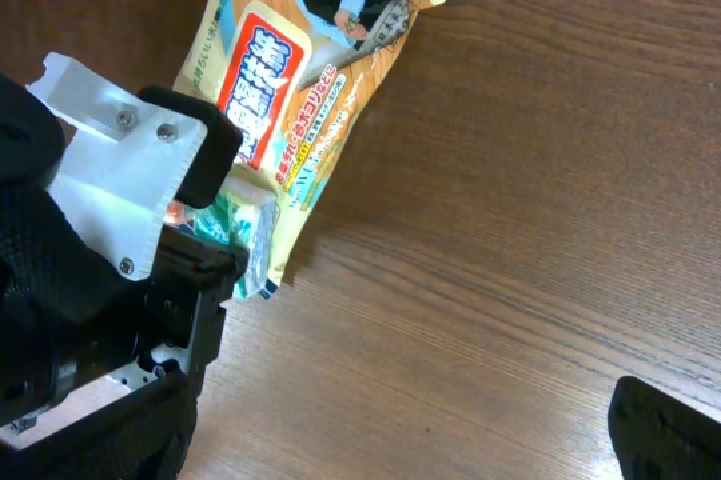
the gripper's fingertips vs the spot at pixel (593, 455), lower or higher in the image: higher
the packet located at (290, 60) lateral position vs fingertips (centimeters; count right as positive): -6
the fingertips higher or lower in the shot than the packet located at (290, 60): lower
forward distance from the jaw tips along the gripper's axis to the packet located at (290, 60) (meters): 0.19
